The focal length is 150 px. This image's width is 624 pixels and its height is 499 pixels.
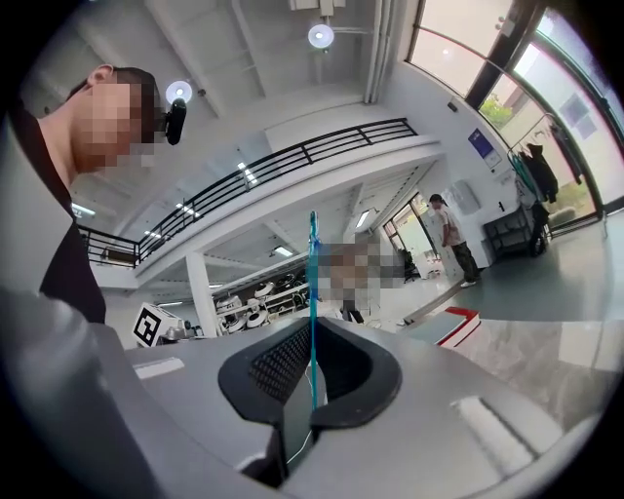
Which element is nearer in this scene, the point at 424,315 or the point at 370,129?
the point at 424,315

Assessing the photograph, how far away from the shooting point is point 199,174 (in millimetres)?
3827

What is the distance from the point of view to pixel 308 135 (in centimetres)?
289.6

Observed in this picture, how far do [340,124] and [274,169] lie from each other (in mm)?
2003

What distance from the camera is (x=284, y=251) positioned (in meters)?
4.258

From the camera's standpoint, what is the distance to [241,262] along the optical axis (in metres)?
4.545

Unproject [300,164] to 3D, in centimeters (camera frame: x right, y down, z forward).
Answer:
(-23.4, -155.3, 258.3)

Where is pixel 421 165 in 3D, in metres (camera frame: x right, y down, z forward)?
(2.615, -1.943, 2.804)

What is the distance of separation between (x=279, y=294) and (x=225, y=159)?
4.433m

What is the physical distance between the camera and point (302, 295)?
4.993 m

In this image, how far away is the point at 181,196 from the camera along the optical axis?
4215 millimetres

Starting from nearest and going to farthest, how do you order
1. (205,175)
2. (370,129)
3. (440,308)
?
1. (440,308)
2. (370,129)
3. (205,175)

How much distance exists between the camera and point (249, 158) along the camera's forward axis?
416.5cm

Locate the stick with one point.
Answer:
[313,284]

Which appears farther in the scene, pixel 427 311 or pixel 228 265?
pixel 228 265

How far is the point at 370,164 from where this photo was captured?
218.6 cm

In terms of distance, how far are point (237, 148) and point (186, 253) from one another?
11.020 ft

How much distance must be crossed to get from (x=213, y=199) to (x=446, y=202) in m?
4.953
